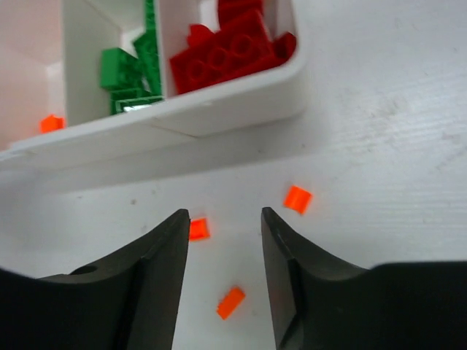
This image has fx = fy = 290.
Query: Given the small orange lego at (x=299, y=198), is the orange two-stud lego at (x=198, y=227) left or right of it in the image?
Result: Left
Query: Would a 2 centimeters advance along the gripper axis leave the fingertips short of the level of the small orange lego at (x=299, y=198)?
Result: Yes
